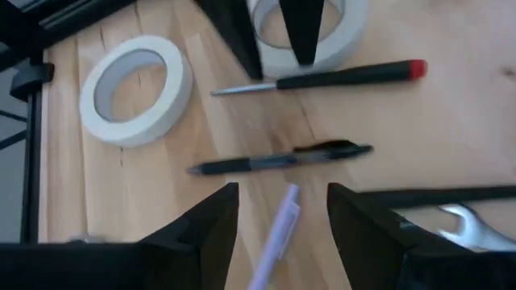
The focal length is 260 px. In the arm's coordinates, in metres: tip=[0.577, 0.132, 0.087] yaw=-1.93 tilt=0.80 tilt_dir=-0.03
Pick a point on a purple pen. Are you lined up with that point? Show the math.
Purple pen: at (279, 221)
Where the gripper would land if lowered vertically: (311, 215)
Offset right in the picture: about -0.022 m
Offset up in the picture: about -0.005 m
Picture right, in the arm's axes = (cos(yaw), sin(yaw)) = (cos(-1.93), sin(-1.93)) = (-0.352, -0.936)
Picture up, in the arm's axes = (-sin(yaw), cos(yaw)) = (0.936, -0.352)
Move = offset right * picture right + offset up * picture up = -0.022 * (-0.352, -0.936) + (-0.005) * (0.936, -0.352) = (0.003, 0.022) m
Target = tip + move = (0.577, 0.132) + (0.003, 0.022) = (0.580, 0.154) m
Distance to move = sqrt(0.003^2 + 0.022^2) = 0.022 m
Lined up (within 0.02 m)? 0.022 >= 0.02, so no
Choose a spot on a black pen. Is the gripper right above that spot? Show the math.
Black pen: at (273, 158)
Where the gripper would land if lowered vertically: (311, 215)
Offset right in the picture: about -0.024 m
Offset up in the picture: about 0.042 m
Picture right, in the arm's axes = (cos(yaw), sin(yaw)) = (cos(-1.93), sin(-1.93)) = (-0.352, -0.936)
Picture up, in the arm's axes = (-sin(yaw), cos(yaw)) = (0.936, -0.352)
Move = offset right * picture right + offset up * picture up = -0.024 * (-0.352, -0.936) + 0.042 * (0.936, -0.352) = (0.048, 0.008) m
Target = tip + move = (0.577, 0.132) + (0.048, 0.008) = (0.625, 0.140) m
Distance to move = sqrt(0.048^2 + 0.008^2) = 0.049 m
Lined up (within 0.02 m)? 0.049 >= 0.02, so no
